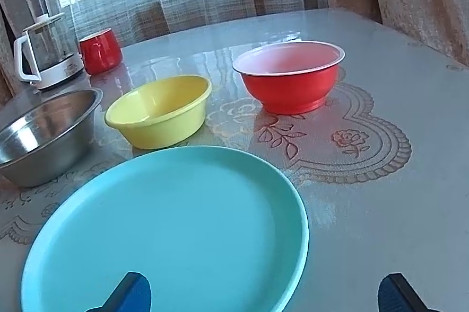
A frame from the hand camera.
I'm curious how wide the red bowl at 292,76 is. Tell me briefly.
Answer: Approximately 3.6 in.
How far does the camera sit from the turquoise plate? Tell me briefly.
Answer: The depth is 8.6 in.
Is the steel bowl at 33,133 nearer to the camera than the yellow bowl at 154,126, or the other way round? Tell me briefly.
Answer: The yellow bowl is closest.
